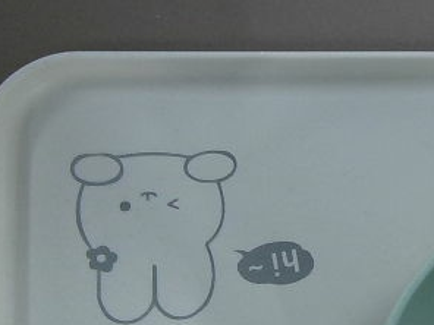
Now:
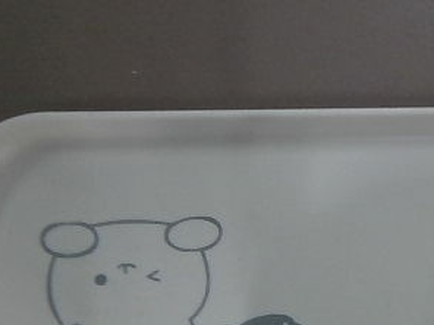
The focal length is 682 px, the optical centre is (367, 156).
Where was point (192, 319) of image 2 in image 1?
[208, 244]
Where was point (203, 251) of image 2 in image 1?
[219, 182]
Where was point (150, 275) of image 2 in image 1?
[170, 203]
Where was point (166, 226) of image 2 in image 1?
[185, 158]
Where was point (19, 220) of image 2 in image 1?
[51, 150]
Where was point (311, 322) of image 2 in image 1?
[317, 250]
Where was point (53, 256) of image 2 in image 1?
[82, 184]
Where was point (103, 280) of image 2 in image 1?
[127, 206]
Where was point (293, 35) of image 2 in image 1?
out of view
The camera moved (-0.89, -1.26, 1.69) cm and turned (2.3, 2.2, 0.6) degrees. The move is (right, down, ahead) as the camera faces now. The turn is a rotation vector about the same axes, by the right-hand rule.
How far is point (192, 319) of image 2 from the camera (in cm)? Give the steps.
Match in image 1: (208, 244)
Lens distortion: small
With the camera's turn undone = (208, 244) rotated by (-2.3, -2.2, -0.6) degrees = (180, 275)
Shift in y = 275 - 319 = -44 px
Pixels from centre = 275 - 156 = 119 px
Depth = (focal length * move down - pixels from centre * move ahead) / shift = (682 * (-1.26) - 119 * 1.69) / (-44) = (-859.32 - 201.11) / (-44) = -1060.43 / (-44) = 24.1 cm
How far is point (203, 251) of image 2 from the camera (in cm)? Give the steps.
Match in image 1: (219, 182)
Lens distortion: small
With the camera's turn undone = (219, 182) rotated by (-2.3, -2.2, -0.6) degrees = (191, 212)
Shift in y = 212 - 251 = -39 px
Pixels from centre = 212 - 156 = 56 px
Depth = (focal length * move down - pixels from centre * move ahead) / shift = (682 * (-1.26) - 56 * 1.69) / (-39) = (-859.32 - 94.64) / (-39) = -953.96 / (-39) = 24.5 cm
